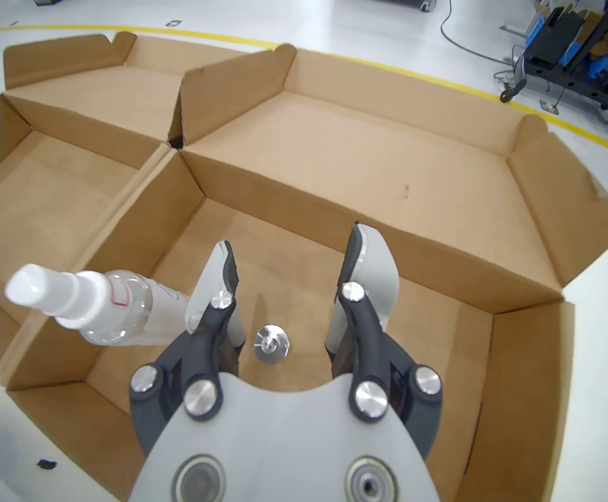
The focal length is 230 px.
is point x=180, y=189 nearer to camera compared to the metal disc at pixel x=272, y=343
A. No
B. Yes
A.
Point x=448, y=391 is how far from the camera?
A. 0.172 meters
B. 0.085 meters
A.
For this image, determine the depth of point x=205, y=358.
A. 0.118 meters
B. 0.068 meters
B.
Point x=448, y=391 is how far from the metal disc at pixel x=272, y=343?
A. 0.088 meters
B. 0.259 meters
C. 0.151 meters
C.
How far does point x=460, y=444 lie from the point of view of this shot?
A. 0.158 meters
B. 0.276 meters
A.
